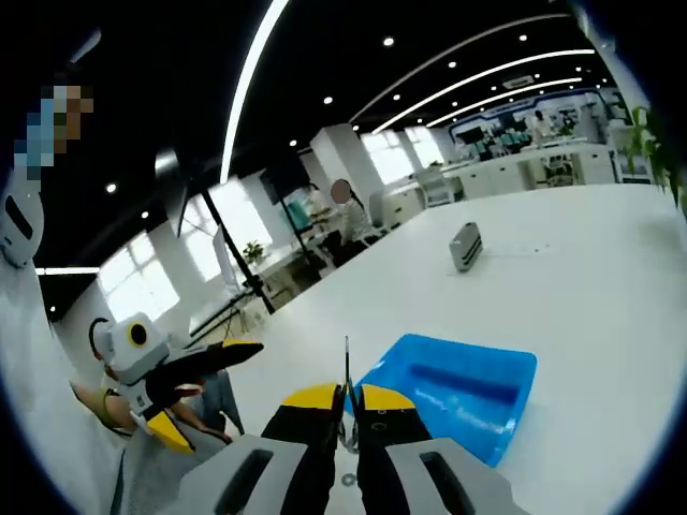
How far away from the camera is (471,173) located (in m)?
2.15

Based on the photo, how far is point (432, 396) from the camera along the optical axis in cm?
22.0

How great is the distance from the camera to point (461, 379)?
21.6 centimetres

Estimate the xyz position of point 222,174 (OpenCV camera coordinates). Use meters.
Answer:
(-2.253, -1.841, 3.393)

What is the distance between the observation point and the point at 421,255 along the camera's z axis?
61.4 cm

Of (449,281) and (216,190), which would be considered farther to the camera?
(216,190)

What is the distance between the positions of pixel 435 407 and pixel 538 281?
0.889 feet

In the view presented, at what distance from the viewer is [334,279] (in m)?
0.78

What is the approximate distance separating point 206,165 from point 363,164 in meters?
2.86

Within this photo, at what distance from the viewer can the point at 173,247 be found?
131.18 inches

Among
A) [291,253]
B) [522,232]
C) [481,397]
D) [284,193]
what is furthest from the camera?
[291,253]

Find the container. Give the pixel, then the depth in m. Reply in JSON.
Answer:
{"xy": [461, 392], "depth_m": 0.205}

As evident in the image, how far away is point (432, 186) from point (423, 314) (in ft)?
9.19

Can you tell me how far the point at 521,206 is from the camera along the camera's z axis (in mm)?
580

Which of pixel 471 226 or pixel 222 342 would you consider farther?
pixel 471 226

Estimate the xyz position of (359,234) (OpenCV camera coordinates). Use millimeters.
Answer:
(128, -418, 2291)

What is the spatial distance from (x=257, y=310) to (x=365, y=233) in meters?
1.74

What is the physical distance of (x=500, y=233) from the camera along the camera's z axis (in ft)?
1.63

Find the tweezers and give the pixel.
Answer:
(347,379)
